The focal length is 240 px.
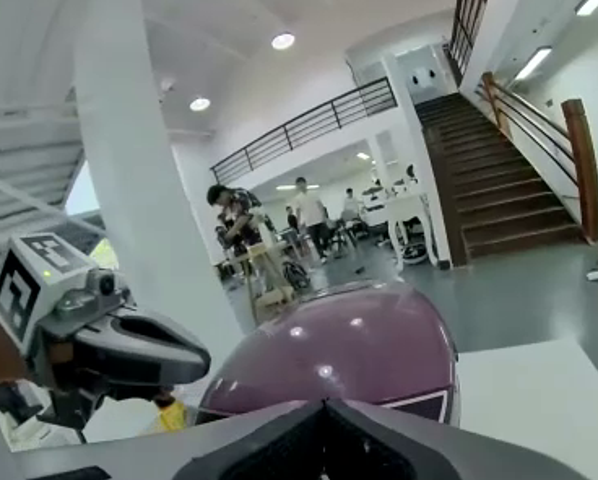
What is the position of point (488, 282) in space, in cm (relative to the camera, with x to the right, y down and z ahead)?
(147.8, 28.9, 157.4)

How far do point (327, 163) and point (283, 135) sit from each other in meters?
1.464

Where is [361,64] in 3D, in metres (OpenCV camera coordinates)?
(1.592, -4.935, 6.113)

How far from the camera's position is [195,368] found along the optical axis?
6.52 inches

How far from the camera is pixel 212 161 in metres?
7.717

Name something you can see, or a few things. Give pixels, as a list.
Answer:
- cooker (338, 347)

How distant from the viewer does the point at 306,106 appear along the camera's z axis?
652.5 cm

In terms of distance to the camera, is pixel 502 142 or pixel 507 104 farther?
pixel 502 142

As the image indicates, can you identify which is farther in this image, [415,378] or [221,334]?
[221,334]

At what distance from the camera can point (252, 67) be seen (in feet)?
21.597

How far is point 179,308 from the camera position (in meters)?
0.780

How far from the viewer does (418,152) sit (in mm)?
2011

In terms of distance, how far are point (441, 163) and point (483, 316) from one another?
1.328 meters

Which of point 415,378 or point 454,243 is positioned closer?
point 415,378

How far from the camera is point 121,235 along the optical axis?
0.749 m

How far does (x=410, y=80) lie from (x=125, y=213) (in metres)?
7.784

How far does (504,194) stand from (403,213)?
1.309 m

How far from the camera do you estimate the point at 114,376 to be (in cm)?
14.6
